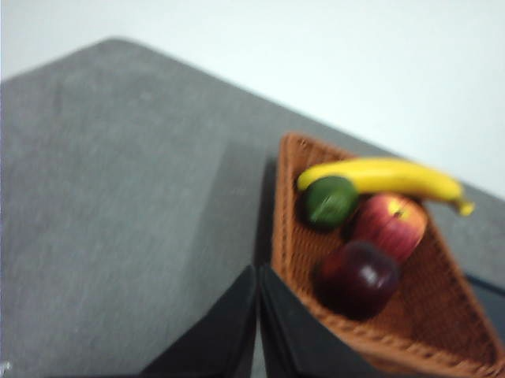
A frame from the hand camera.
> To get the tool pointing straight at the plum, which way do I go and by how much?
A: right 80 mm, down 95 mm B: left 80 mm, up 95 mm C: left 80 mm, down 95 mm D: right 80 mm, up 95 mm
A
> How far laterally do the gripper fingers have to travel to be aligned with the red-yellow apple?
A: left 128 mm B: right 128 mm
B
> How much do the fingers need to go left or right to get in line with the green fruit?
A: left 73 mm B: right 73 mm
B
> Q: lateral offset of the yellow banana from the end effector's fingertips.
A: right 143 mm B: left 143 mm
A
